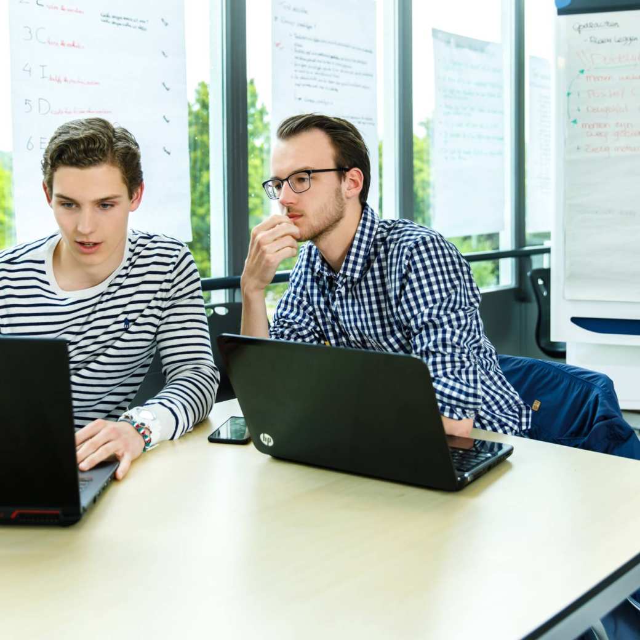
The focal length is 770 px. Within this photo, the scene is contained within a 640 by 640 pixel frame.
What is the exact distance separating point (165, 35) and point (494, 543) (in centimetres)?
196

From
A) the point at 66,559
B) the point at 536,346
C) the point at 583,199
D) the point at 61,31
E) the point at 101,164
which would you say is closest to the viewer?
the point at 66,559

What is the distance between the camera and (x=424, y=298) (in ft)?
5.71

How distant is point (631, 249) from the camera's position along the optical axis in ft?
11.0

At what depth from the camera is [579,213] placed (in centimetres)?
343

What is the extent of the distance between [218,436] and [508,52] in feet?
11.3

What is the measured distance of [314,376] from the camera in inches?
45.6

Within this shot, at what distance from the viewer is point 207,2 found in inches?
102

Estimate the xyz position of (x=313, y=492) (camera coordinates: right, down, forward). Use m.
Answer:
(-0.01, 0.27, 1.18)

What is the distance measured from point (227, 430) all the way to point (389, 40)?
2495 mm

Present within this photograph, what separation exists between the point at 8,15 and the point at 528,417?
5.52 ft

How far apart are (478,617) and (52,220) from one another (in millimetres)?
1730

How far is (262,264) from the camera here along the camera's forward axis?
6.49ft

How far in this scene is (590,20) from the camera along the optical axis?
3305mm

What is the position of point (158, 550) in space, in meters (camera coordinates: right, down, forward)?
(-0.21, 0.30, 0.98)

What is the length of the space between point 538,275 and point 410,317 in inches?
89.5

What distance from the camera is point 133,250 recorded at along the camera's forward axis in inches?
69.4

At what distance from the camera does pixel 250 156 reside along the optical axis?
2758 mm

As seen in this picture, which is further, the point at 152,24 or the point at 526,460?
the point at 152,24

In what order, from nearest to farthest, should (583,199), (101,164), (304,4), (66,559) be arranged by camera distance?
(66,559) → (101,164) → (304,4) → (583,199)

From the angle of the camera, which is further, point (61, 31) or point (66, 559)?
point (61, 31)

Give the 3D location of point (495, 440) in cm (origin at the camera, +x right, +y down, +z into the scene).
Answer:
(33, 23, 144)

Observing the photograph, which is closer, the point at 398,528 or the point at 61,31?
the point at 398,528
